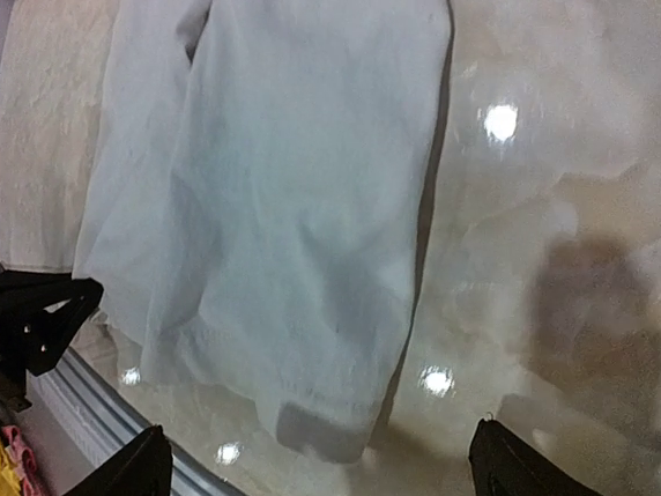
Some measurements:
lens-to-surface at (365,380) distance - 14 cm
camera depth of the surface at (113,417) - 27 cm
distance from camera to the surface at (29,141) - 34 cm
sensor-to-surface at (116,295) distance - 23 cm
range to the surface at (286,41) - 15 cm
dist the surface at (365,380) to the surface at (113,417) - 25 cm
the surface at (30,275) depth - 21 cm
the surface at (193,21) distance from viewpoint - 18 cm
